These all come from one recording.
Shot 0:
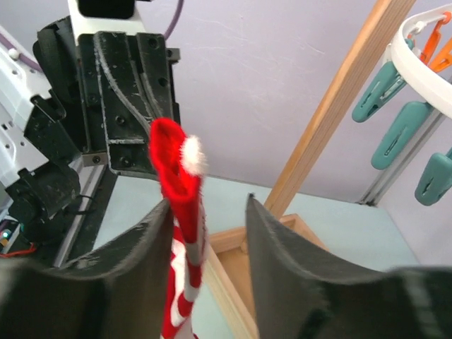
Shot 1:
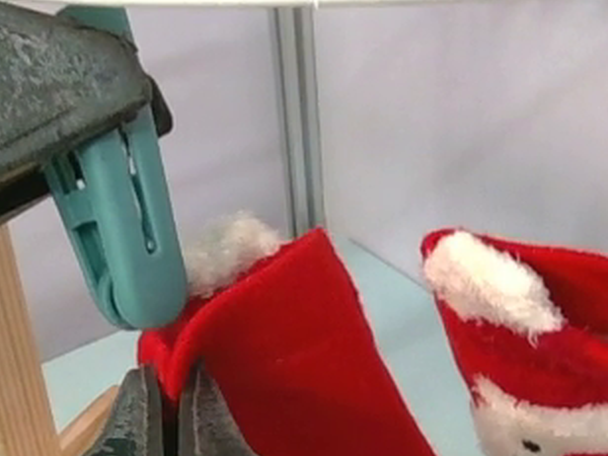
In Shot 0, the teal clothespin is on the right.
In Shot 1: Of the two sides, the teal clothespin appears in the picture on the left.
